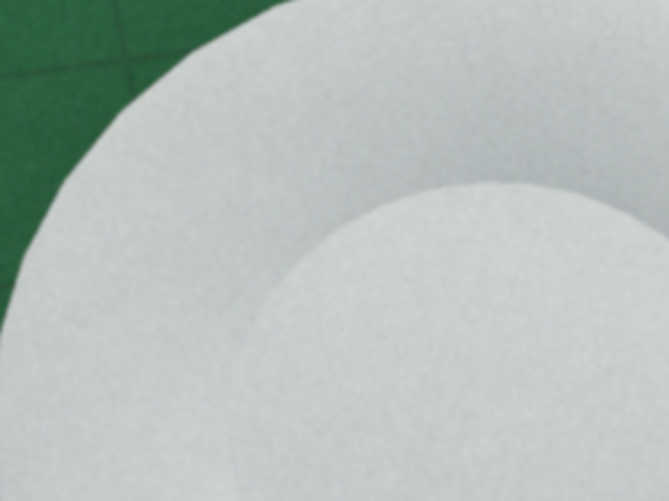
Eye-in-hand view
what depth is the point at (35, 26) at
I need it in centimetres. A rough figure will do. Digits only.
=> 24
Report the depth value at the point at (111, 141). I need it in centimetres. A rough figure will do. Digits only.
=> 23
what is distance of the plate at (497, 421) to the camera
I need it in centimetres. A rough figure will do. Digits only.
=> 25
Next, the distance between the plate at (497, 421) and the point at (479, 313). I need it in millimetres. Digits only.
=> 19
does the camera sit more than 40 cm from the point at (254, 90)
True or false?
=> False.
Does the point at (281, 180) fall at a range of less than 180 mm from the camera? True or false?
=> False.
